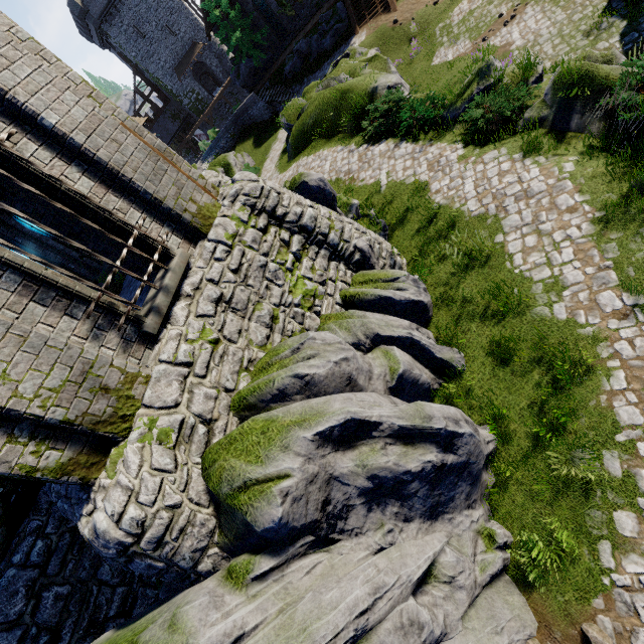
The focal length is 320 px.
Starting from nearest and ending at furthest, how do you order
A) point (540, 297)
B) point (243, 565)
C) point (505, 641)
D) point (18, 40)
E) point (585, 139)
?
1. point (243, 565)
2. point (505, 641)
3. point (18, 40)
4. point (540, 297)
5. point (585, 139)

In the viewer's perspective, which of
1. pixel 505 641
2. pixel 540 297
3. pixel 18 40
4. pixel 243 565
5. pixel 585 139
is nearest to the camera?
pixel 243 565

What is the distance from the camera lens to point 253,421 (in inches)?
174

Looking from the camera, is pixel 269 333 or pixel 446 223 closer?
pixel 269 333

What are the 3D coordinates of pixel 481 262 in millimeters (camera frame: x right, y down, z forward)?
(3982, -1495, 8039)

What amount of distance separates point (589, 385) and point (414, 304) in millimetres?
3551

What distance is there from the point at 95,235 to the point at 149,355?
230 cm

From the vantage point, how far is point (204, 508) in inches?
163

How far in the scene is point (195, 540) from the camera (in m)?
3.99

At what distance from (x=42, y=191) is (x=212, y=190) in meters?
3.05

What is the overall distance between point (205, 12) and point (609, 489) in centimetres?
4649

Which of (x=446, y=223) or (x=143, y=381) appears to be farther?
(x=446, y=223)

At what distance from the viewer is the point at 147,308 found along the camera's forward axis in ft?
17.2

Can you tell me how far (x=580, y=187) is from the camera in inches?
286

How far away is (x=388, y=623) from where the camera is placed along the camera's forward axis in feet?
12.6

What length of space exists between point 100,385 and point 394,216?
9.75 m

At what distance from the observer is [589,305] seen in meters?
6.07

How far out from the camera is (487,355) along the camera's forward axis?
22.5 ft

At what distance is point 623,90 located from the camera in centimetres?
735

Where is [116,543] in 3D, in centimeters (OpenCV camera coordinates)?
(-238, 256, 372)

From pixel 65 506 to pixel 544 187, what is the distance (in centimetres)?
1131

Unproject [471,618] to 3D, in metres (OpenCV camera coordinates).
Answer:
(2.13, 4.22, 4.59)

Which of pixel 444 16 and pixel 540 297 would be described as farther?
pixel 444 16
